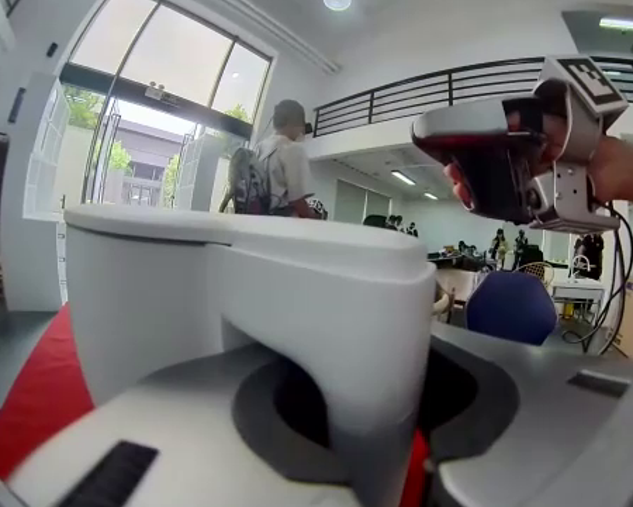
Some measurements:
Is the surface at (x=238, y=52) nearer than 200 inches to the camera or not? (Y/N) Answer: Y.
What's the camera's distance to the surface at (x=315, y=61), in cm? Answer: Around 317.1 centimetres.
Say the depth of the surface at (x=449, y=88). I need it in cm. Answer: About 200.3 centimetres.
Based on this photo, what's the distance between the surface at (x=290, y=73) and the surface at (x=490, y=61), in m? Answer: About 3.396 metres apart.
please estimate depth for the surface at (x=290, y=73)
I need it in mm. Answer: The surface at (x=290, y=73) sits about 3145 millimetres away.
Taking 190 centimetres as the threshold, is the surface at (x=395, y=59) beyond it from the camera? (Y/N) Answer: Y.
